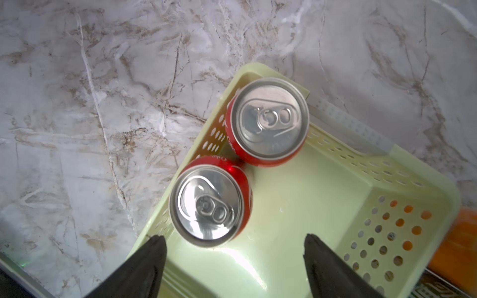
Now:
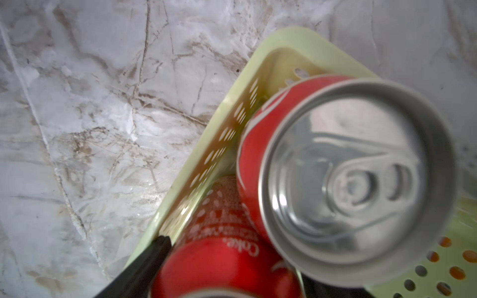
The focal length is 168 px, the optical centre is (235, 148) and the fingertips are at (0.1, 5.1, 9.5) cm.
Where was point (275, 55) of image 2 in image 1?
[246, 76]
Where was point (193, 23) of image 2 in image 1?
[205, 61]
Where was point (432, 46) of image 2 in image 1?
[362, 69]
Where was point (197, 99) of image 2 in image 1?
[207, 107]
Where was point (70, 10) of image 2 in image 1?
[129, 56]
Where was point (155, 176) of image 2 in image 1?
[176, 160]
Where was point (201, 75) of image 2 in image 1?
[209, 92]
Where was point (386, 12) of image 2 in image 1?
[329, 49]
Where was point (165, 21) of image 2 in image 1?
[187, 61]
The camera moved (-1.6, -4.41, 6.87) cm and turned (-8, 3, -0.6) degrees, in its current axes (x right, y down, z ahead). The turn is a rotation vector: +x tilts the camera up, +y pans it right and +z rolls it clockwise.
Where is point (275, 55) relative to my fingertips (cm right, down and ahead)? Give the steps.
Same point in image 1: (246, 76)
Lens distortion: small
Corrected for the turn = (246, 76) rotated by (8, -3, 0.6) degrees = (239, 47)
Disparity in x = 239 − 275 = -36 px
Pixels from centre = 239 − 235 = 4 px
Depth = (focal length × move right − pixels from centre × move ahead) ÷ disparity = (168 × (-1.6) − 4 × 6.87) ÷ (-36) = (-268.8 − 27.48) ÷ (-36) = -296.28 ÷ (-36) = 8.2 cm
Right of the camera ≈ 2.0 cm
Down from the camera ≈ -4.2 cm
Offset = (right, down, depth) − fingertips = (2.0, -4.2, 8.2) − (0.1, 5.1, 9.5) = (1.9, -9.3, -1.3) cm
Between the fingers? no
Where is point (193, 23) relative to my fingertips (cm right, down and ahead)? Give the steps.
Same point in image 1: (205, 61)
Lens distortion: small
Corrected for the turn = (205, 61) rotated by (8, -3, 0.6) degrees = (194, 27)
Disparity in y = 27 − 23 = 4 px, too small to triangulate
Estimated depth ≈ 15.5 cm
Right of the camera ≈ -3.8 cm
Down from the camera ≈ -10.8 cm
Offset = (right, down, depth) − fingertips = (-3.8, -10.8, 15.5) − (0.1, 5.1, 9.5) = (-3.9, -15.9, 6.0) cm
Between the fingers? no
